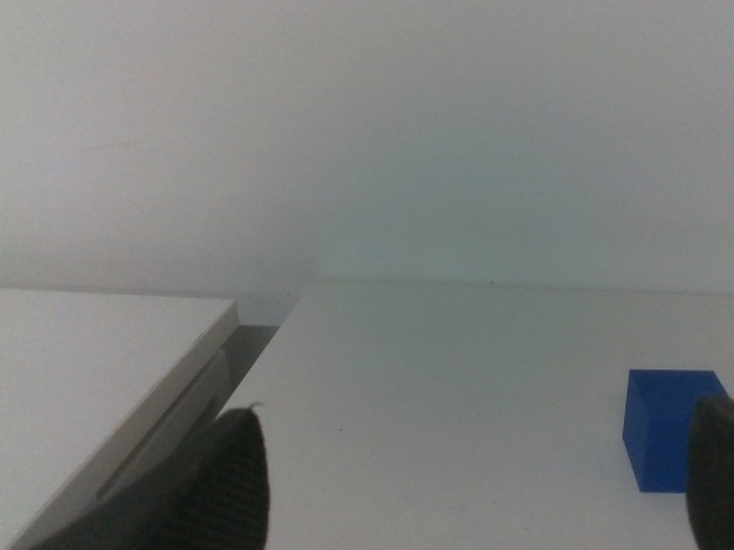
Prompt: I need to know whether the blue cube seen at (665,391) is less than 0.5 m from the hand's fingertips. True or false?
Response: True

